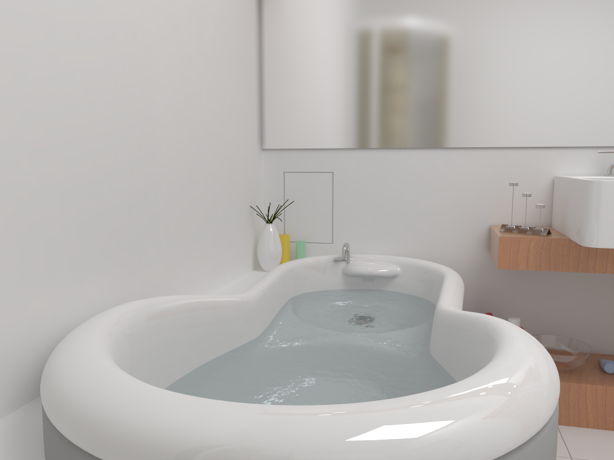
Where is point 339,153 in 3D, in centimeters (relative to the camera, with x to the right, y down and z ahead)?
(15, -35, 243)

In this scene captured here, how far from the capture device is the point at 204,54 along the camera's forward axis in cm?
187

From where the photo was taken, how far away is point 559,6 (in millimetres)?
2129

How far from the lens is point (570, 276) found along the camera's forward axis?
7.39 ft

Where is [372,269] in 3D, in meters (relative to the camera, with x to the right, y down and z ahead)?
(0.28, 0.17, 2.25)

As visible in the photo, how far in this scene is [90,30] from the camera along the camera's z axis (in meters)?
1.26

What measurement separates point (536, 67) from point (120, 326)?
6.25ft

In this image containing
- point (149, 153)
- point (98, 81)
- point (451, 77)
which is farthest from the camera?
point (451, 77)

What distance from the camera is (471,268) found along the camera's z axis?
2.35m

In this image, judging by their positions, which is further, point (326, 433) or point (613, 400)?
point (613, 400)

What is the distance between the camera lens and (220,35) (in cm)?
200

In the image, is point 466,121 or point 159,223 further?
point 466,121

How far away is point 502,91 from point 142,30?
4.84 ft

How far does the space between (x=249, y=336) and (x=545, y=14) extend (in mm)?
1732

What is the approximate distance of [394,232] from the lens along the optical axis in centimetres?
241

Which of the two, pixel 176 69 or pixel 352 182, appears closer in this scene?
pixel 176 69

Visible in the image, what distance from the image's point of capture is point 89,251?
1.28m

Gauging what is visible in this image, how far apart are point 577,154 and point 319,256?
45.3 inches

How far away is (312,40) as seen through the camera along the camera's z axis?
7.81ft

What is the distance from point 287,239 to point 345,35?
0.96 m

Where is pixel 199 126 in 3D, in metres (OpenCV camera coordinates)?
(-0.37, -0.36, 1.85)

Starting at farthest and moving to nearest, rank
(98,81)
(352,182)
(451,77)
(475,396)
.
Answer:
(352,182) → (451,77) → (98,81) → (475,396)

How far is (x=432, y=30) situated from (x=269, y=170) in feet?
3.09
